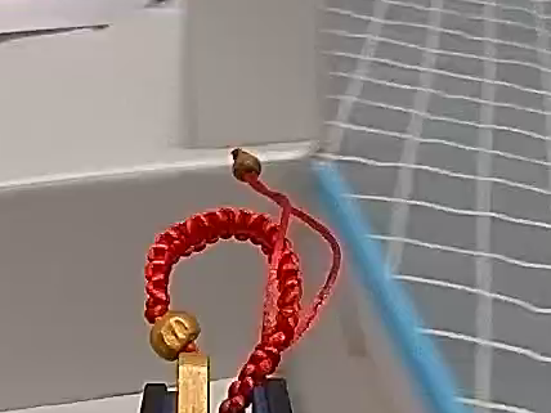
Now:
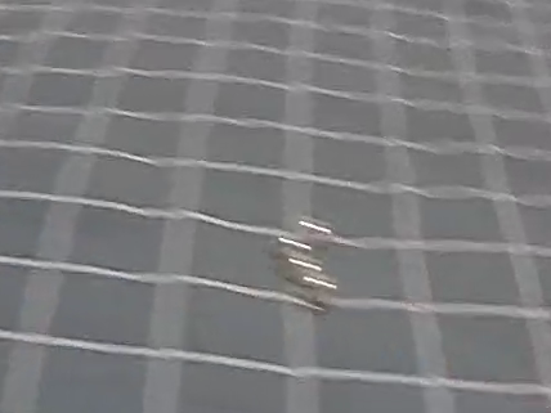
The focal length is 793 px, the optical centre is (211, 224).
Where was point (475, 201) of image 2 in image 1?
out of view
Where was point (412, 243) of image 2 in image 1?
out of view
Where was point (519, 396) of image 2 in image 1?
out of view
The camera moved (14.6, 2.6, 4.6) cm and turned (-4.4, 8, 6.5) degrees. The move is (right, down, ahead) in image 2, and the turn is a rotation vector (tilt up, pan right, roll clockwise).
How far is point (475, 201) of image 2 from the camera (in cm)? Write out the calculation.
Match in image 1: out of view, so can't triangulate
Depth ≈ 36.0 cm
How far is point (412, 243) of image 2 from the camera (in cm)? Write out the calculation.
Match in image 1: out of view, so can't triangulate
Depth ≈ 33.8 cm
